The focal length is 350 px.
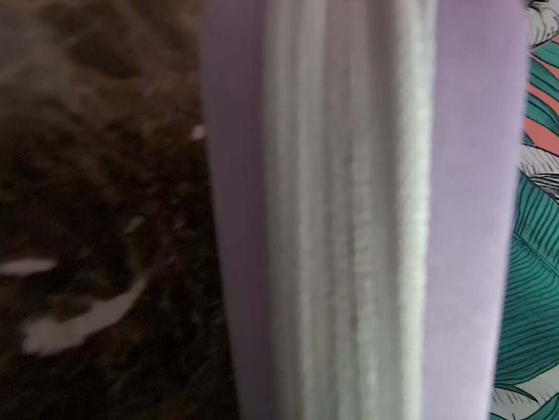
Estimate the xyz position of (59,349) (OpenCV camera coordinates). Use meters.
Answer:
(-0.037, 0.023, 0.070)

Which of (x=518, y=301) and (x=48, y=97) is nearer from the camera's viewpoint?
(x=48, y=97)

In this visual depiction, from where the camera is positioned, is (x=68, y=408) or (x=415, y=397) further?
(x=68, y=408)

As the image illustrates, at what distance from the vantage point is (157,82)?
84 mm

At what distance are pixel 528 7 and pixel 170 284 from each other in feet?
2.33

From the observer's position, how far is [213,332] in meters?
0.10

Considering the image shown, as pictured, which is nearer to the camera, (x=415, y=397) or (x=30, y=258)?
(x=415, y=397)

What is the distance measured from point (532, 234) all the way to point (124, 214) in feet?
2.08

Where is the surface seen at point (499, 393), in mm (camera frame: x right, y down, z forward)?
(396, 310, 553)

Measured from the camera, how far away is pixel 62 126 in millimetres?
71

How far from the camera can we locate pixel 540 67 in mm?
514

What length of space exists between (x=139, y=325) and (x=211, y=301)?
18 millimetres

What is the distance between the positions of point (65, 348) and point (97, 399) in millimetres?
12

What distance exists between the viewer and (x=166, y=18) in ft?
0.28

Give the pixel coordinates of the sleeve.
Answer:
[350, 244]

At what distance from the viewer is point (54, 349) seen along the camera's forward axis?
69 mm

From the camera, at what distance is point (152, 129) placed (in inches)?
3.27

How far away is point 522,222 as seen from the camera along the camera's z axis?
52.8cm
